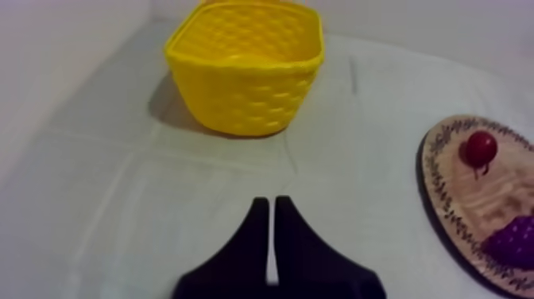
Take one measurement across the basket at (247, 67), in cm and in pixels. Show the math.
Actual size ≈ 17.5 cm
Opposite edges: (170, 68), (319, 68)
Apparent size = 319 − 170 = 149 px
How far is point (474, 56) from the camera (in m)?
0.601
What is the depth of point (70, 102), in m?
0.461
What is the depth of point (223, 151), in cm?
39.5
